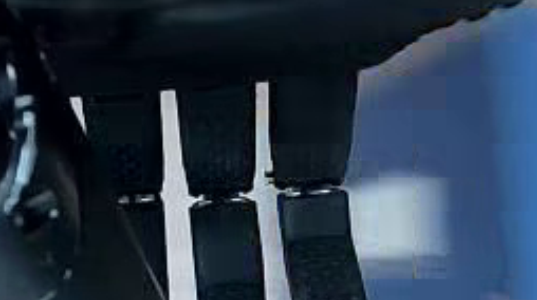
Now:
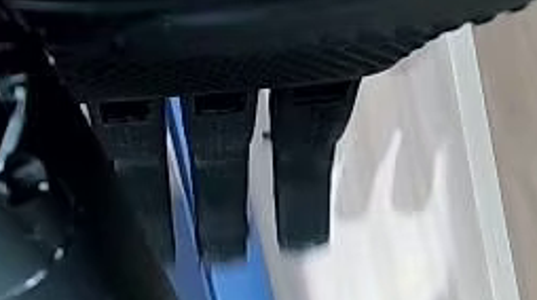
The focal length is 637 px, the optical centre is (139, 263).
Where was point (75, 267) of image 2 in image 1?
on the gripper
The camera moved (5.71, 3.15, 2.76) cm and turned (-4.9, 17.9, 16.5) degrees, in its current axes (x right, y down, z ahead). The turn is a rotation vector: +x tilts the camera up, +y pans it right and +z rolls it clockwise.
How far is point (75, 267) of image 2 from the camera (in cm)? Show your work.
Match in image 1: it moves with the camera, so can't triangulate
Estimated depth ~ 5.5 cm
